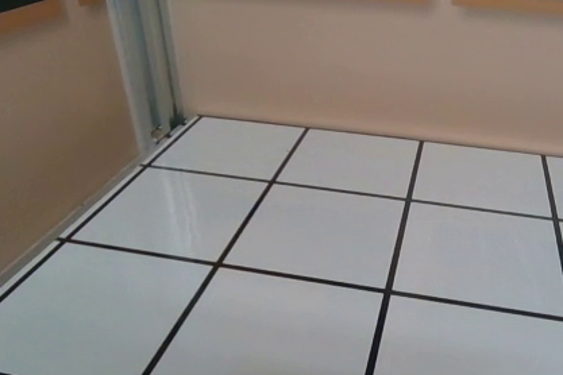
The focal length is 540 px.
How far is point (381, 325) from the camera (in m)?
0.273
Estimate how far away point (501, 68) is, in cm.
44.4
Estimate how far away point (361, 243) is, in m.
0.331
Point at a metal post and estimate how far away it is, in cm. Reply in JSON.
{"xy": [142, 30], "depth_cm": 45.9}
